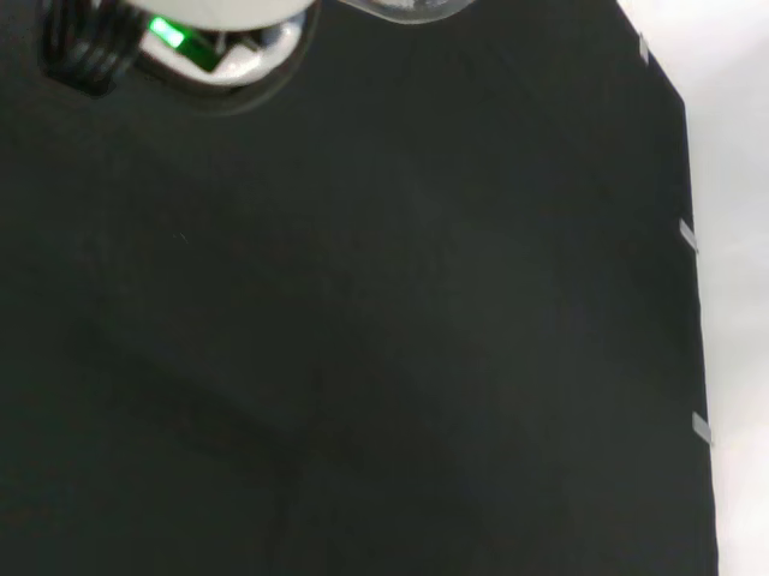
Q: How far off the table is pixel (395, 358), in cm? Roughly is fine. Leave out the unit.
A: 0
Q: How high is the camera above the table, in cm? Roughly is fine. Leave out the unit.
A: 28
